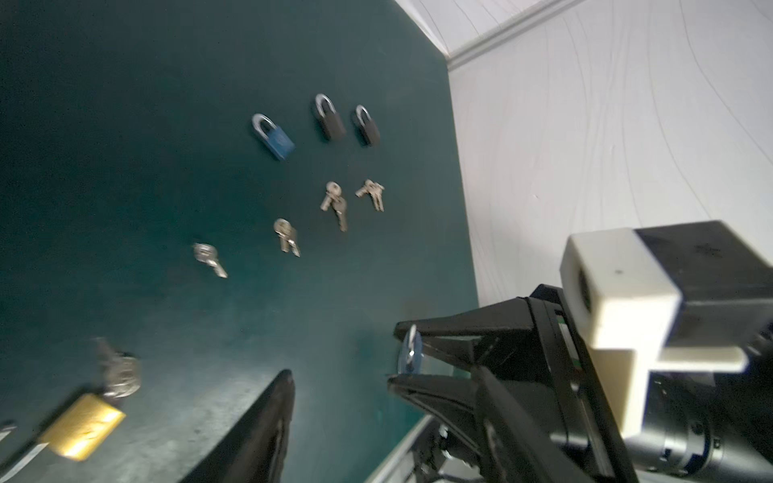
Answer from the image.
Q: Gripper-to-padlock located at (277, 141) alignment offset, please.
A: 10 centimeters left and 4 centimeters up in the gripper's frame.
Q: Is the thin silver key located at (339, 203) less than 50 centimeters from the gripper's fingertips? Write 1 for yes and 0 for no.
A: 1
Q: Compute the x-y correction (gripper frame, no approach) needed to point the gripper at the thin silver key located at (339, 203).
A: The in-plane displacement from the gripper axis to the thin silver key located at (339, 203) amounts to 5 centimeters left and 4 centimeters down.
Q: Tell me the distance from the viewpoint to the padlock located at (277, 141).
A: It's 28 centimeters away.
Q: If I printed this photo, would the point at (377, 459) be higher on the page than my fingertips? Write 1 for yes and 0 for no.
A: 0.
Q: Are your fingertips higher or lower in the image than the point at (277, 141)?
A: The fingertips are lower in the image.
